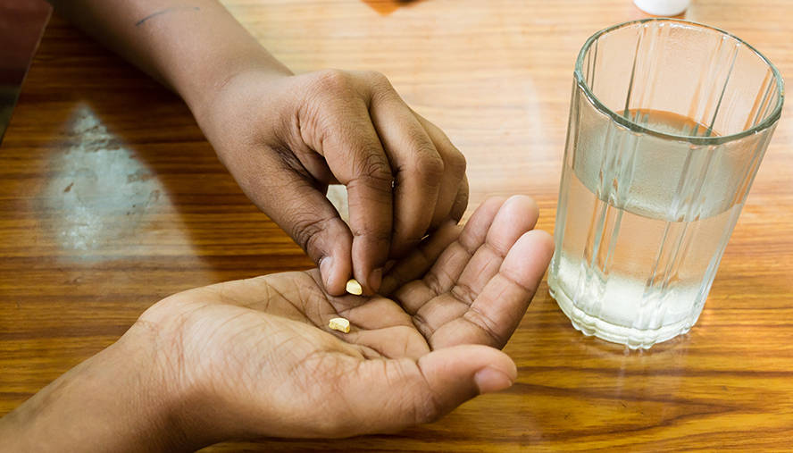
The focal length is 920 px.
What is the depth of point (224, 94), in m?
0.396
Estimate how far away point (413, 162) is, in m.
0.338
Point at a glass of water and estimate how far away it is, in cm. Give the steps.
Location: (655, 174)
Opposite edges: (610, 340), (698, 24)
Span in pixels = √((698 - 610)² + (340 - 24)²) = 328 px
Real span ≈ 11.5 cm
Distance = focal length × real span / span in pixels = 920 × 11.5 / 328 = 32.3 cm
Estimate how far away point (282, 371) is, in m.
0.284
